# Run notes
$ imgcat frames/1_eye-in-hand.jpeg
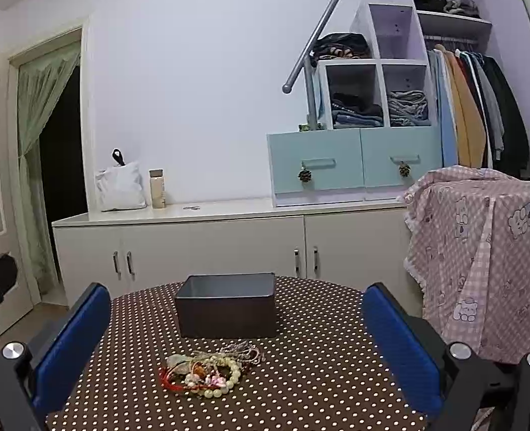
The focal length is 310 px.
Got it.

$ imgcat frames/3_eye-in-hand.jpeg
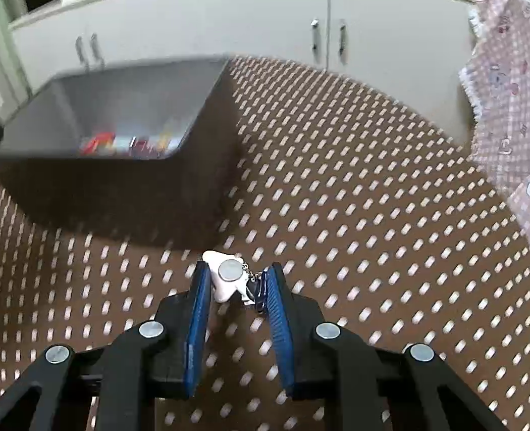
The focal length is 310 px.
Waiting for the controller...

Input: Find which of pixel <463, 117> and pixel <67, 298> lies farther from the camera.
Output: Pixel <463, 117>, I'd say.
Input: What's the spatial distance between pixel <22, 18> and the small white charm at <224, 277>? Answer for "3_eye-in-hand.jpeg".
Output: Best guess: 132.3 cm.
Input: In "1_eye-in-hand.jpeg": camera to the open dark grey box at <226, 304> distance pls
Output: 41.4 cm.
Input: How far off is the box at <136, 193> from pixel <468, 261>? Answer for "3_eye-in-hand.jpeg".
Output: approx 17.3 cm
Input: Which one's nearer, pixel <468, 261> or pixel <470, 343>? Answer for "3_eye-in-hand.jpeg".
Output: That's pixel <470, 343>.
